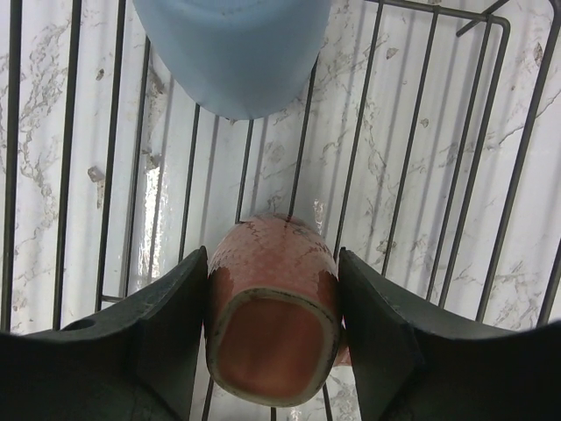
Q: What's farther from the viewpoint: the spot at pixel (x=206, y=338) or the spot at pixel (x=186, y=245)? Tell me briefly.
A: The spot at pixel (x=186, y=245), I'd say.
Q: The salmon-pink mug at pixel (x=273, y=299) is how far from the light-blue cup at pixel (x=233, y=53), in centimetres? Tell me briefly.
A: 7.7 cm
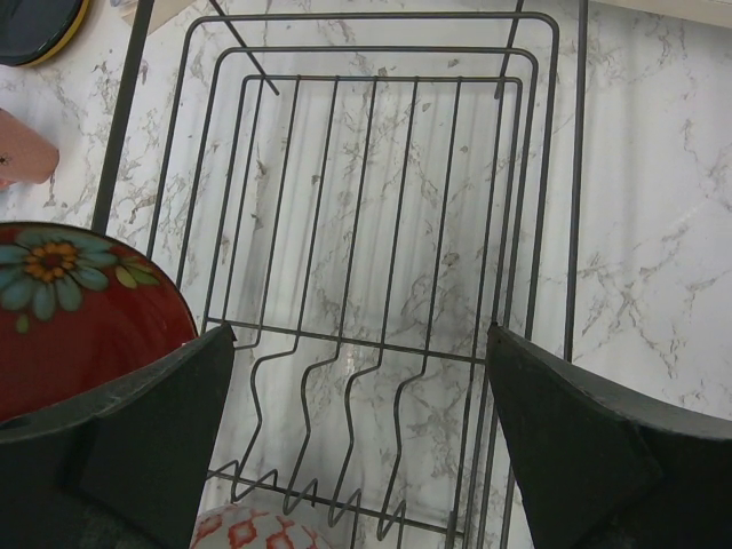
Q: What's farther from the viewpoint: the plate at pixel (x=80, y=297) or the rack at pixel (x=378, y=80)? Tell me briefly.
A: The rack, I'd say.
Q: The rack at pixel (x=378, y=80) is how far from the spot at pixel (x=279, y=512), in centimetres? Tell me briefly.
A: 31.5 cm
